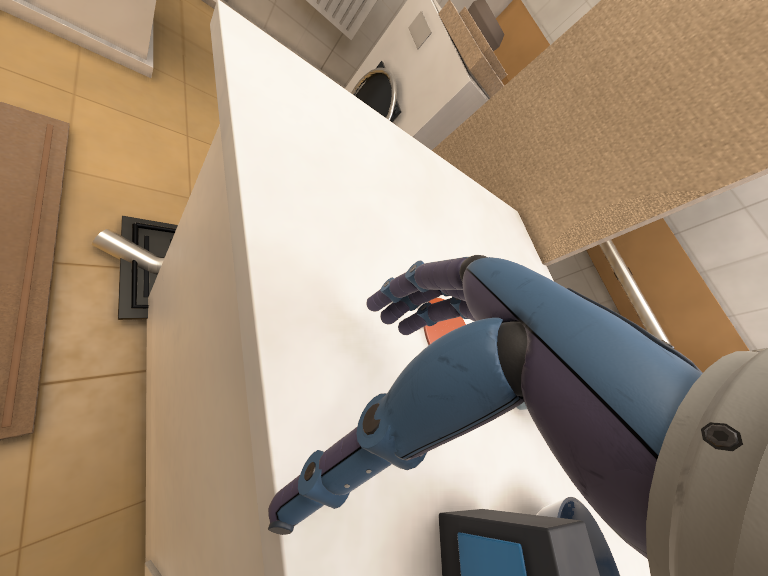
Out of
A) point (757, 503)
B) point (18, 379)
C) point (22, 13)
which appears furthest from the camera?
point (22, 13)

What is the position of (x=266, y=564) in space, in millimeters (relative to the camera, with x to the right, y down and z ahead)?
(-70, 164, 165)

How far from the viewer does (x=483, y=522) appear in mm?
208

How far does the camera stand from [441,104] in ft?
3.737

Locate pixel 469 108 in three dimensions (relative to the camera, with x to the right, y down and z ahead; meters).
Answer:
(0.360, -0.756, 1.174)

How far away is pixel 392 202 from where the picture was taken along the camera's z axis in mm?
393

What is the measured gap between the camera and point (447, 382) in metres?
0.084

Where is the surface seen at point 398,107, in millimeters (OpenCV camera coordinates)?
(67, -828, 1278)

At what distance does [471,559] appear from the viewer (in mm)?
202

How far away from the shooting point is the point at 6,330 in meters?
0.596

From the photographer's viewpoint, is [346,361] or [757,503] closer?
[757,503]

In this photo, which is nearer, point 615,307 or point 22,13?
point 22,13

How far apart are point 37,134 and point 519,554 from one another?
132.7cm

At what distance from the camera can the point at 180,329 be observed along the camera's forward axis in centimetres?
48.6

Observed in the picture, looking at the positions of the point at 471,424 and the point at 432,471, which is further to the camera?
the point at 432,471

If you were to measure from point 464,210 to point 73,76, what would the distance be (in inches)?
52.14

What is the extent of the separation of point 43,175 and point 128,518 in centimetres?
88.2

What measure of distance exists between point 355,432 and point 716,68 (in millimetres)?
1167

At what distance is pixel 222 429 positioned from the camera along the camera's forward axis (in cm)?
31.5

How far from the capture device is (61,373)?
2.105ft

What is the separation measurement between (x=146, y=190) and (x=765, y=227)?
2321mm

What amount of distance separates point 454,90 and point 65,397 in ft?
4.949

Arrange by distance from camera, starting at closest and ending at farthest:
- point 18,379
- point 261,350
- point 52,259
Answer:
point 261,350 < point 18,379 < point 52,259
